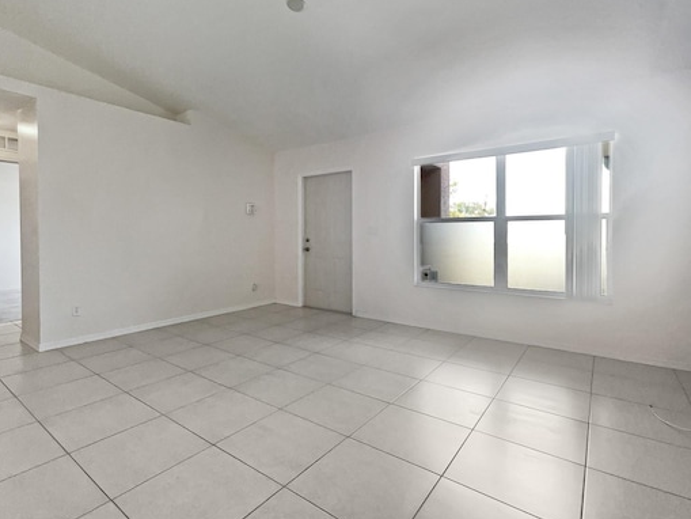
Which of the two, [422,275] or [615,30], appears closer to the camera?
[615,30]

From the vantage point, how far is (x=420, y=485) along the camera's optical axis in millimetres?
1799

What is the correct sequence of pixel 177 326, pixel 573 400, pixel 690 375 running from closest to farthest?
pixel 573 400
pixel 690 375
pixel 177 326

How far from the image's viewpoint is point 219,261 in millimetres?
5223

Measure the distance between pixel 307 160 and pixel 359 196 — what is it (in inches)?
45.6

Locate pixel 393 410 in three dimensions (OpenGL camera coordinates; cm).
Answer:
(30, -101, -252)

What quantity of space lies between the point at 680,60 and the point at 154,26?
461cm

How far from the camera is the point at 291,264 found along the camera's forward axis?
5.99 m

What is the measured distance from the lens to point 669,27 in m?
2.71

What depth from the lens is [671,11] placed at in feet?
8.34

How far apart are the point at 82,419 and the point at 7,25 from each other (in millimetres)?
3970

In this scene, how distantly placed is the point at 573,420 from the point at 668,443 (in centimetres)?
43

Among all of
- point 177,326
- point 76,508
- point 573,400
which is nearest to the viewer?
point 76,508

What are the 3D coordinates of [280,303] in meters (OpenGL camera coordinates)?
(-1.15, -0.74, -6.10)

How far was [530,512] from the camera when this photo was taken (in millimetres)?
1679

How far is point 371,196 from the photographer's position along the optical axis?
5001 mm

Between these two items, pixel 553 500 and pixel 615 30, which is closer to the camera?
pixel 553 500

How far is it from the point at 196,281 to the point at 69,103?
2.58 meters

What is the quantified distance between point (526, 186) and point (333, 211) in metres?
2.59

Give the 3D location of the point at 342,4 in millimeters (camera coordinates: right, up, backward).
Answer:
(-35, 2071, -2826)

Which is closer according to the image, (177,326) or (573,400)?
(573,400)

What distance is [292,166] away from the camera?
5.81m

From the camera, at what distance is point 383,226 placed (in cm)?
492
